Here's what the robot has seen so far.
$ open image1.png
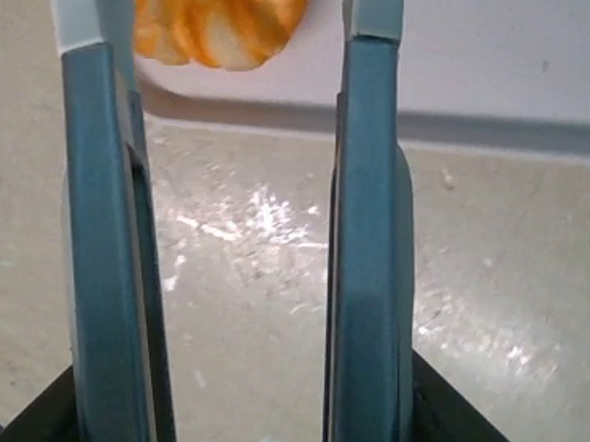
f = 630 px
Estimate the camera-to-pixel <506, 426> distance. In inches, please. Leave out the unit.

9.2

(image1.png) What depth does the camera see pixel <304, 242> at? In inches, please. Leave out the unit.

9.4

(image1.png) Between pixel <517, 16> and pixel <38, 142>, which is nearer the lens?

pixel <517, 16>

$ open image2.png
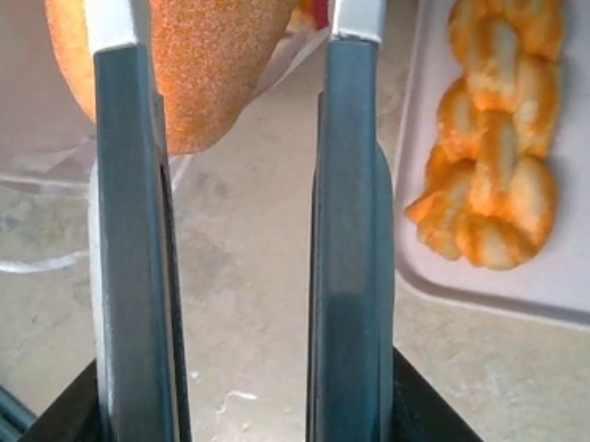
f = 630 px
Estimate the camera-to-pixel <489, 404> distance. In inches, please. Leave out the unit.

13.6

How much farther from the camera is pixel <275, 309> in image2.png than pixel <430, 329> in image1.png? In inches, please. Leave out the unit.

6.8

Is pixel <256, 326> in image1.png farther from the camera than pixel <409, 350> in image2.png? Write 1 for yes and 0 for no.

0

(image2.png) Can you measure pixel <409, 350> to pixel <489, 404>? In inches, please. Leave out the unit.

1.9

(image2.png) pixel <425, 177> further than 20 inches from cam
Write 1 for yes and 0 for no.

0

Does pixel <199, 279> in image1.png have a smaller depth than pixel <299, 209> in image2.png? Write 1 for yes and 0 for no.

1

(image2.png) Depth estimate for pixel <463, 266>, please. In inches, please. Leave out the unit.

14.1

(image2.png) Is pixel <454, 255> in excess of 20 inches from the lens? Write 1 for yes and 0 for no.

0

